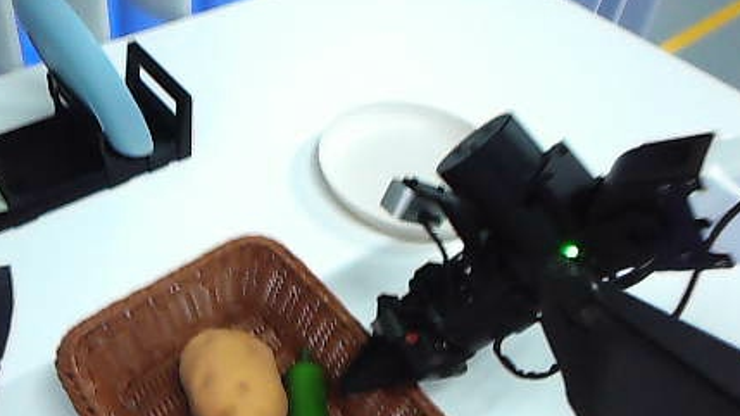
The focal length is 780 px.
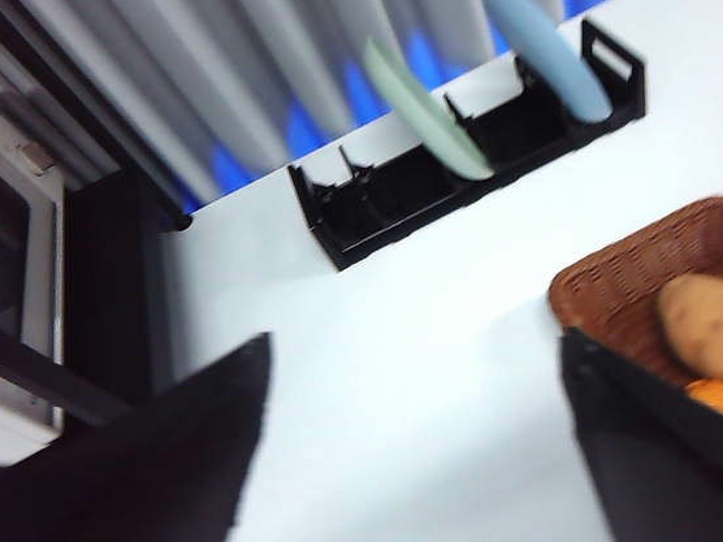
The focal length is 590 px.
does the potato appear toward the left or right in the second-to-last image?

left

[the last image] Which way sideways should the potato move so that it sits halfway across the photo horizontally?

left

